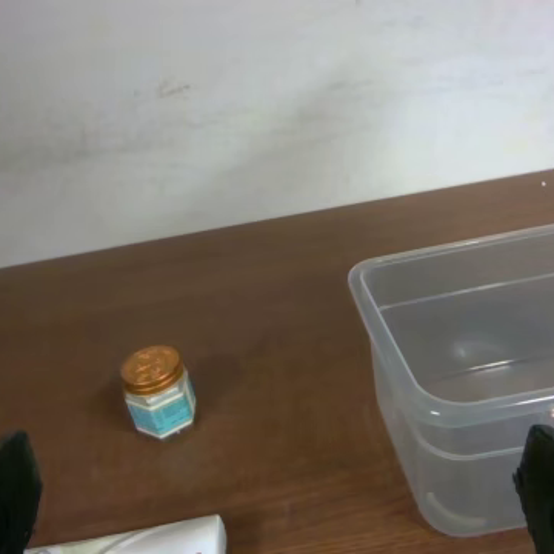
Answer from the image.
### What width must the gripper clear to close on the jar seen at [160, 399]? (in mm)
~41 millimetres.

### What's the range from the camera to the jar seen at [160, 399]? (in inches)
~12.4 inches.

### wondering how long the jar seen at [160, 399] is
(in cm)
~5.9 centimetres.

